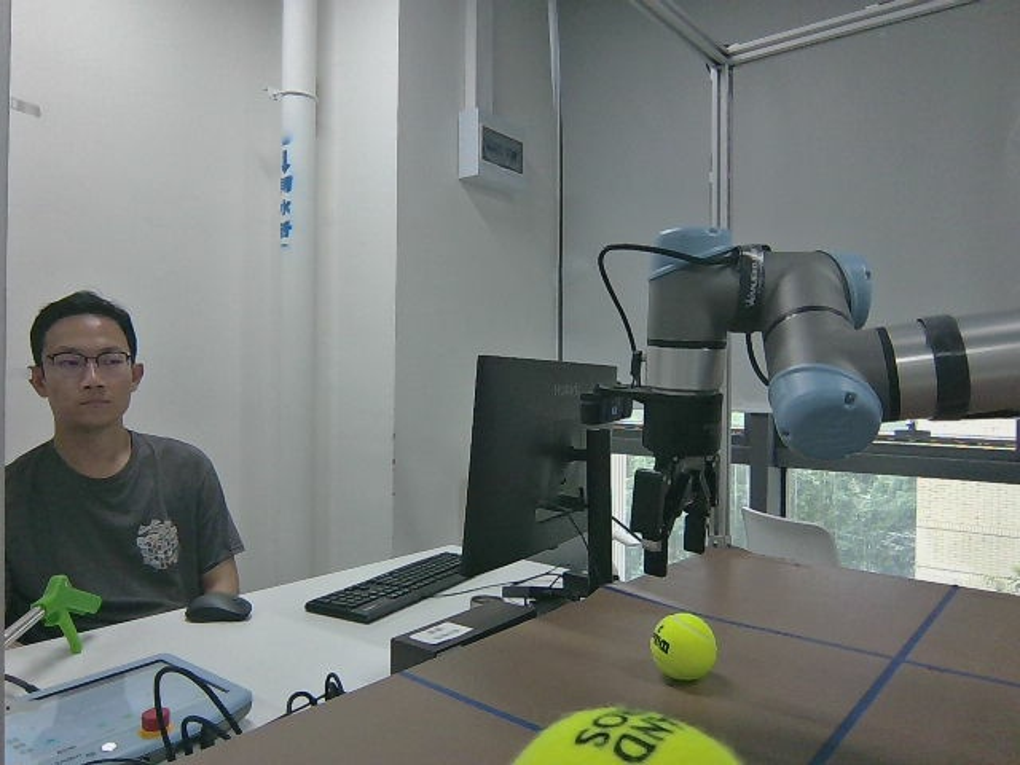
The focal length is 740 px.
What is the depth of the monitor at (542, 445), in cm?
121.7
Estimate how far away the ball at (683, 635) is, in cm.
74.0
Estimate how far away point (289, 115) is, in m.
2.570
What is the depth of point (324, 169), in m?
2.644
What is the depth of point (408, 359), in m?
2.499
